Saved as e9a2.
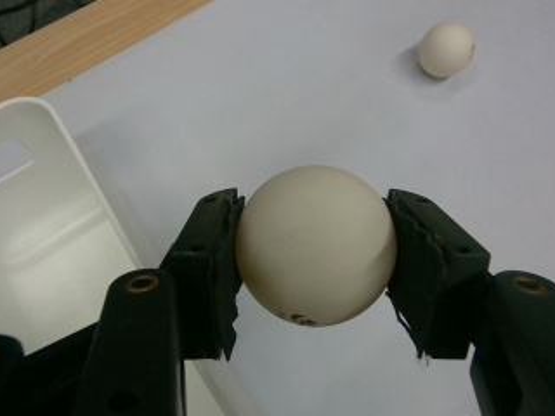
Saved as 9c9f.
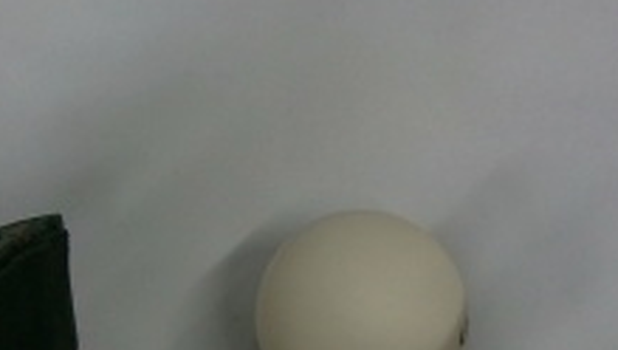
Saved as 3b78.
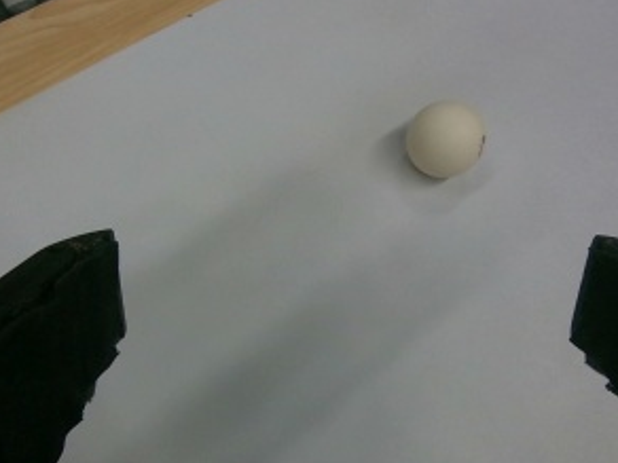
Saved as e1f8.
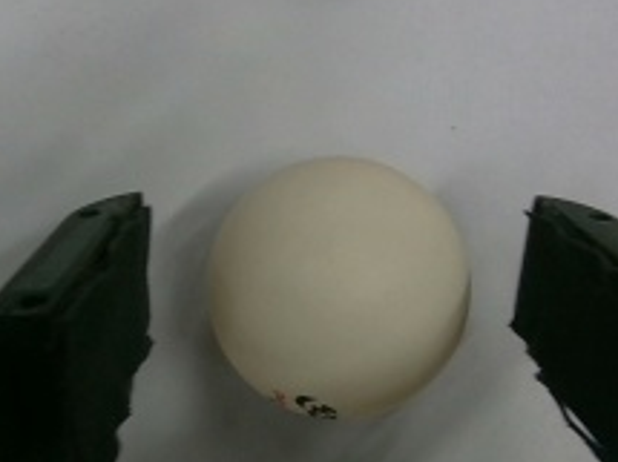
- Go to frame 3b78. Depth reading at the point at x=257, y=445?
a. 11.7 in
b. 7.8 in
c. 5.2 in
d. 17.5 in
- b. 7.8 in
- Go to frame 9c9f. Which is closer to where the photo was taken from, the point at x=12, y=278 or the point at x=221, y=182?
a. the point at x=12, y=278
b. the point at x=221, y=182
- a. the point at x=12, y=278
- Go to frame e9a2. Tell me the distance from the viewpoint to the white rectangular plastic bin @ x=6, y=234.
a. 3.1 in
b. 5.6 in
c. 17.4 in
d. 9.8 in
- d. 9.8 in
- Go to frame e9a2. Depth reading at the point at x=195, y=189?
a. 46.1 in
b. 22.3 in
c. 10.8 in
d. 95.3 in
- c. 10.8 in
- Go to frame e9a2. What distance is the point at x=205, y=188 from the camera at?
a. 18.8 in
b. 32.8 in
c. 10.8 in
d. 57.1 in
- c. 10.8 in
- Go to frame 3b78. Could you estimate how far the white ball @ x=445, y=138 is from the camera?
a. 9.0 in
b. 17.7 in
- a. 9.0 in
